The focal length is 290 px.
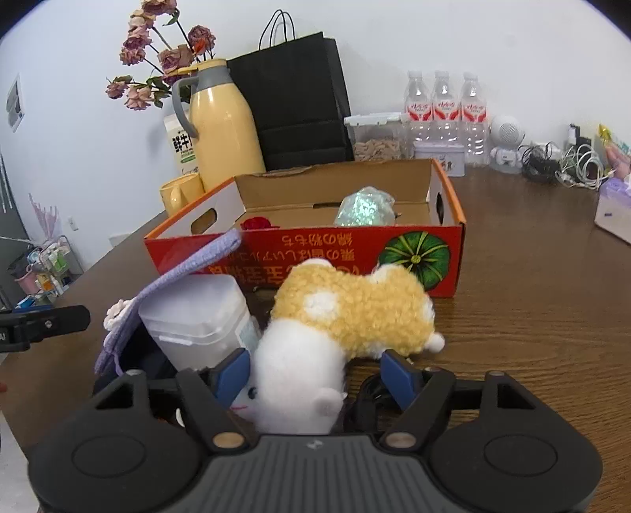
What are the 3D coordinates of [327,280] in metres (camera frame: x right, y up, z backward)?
(0.006, 0.002, -0.155)

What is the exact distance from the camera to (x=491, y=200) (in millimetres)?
395

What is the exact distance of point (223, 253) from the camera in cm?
15.9

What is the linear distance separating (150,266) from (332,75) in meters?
0.493

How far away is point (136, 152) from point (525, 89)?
1217 mm

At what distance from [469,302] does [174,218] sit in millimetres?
344

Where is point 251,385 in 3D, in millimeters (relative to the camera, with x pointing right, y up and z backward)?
(-30, -46, -128)

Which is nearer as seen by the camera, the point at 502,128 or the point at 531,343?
the point at 531,343

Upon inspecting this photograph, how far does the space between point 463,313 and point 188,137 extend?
683 mm

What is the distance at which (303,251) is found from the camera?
243 mm

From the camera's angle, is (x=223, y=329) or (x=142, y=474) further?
(x=223, y=329)

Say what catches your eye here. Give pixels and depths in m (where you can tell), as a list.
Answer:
- red flower (258,224)
- frosted white plastic container (197,316): 0.146 m

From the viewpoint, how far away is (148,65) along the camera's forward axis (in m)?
0.630

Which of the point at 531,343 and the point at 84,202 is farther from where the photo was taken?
the point at 84,202

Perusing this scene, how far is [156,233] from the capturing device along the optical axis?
0.308m

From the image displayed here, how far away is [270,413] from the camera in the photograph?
12.0cm

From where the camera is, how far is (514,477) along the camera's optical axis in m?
0.037

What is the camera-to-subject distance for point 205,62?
1.368 ft
